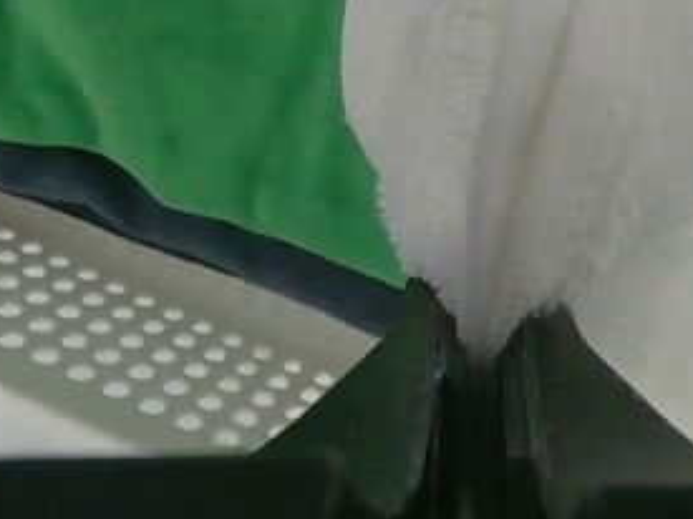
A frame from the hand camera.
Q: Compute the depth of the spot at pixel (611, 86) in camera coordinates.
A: Its depth is about 4.9 in.
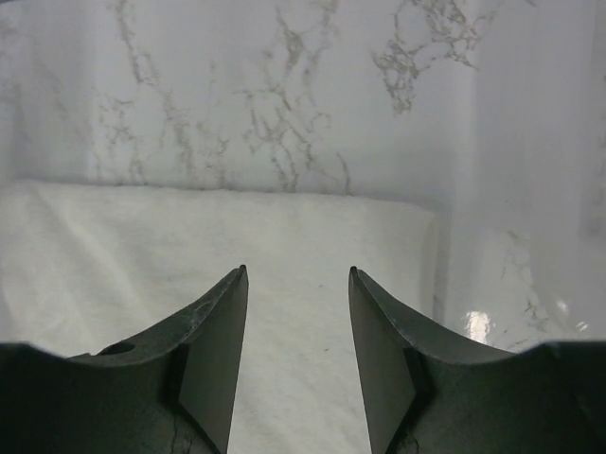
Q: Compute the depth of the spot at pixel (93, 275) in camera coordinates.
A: Its depth is about 13.4 in.
